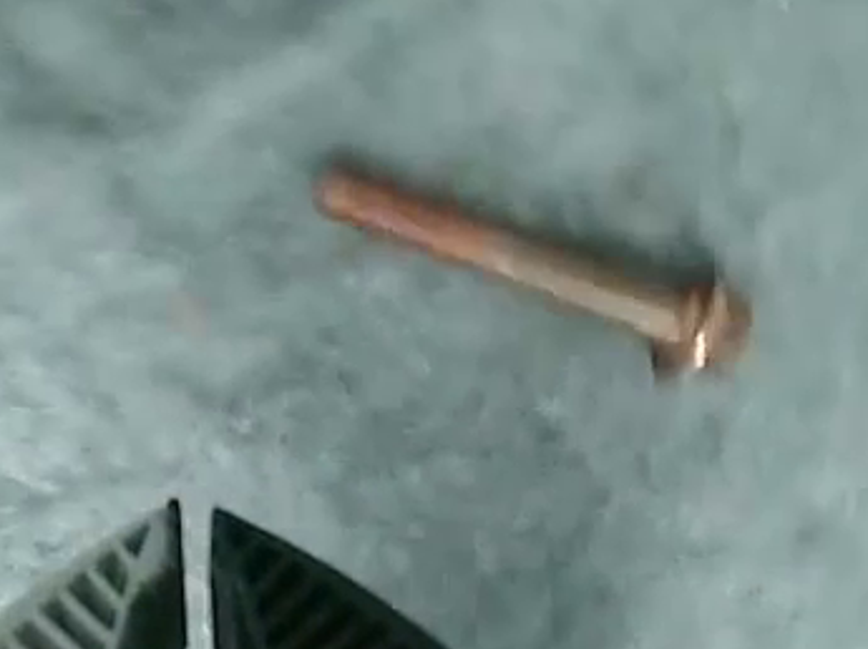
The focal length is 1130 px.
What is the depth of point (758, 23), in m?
0.183
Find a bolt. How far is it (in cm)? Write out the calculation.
Location: (527, 270)
Opposite edges: (371, 233), (743, 344)
Size in pixels = sqrt((743 - 371)^2 + (344 - 233)^2) = 388 px
Real size ≈ 6.9 cm
Distance from the camera = focal length * real size / size in pixels = 1130 * 6.9 / 388 = 20.1 cm
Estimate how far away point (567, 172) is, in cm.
19.3
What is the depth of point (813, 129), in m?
0.190
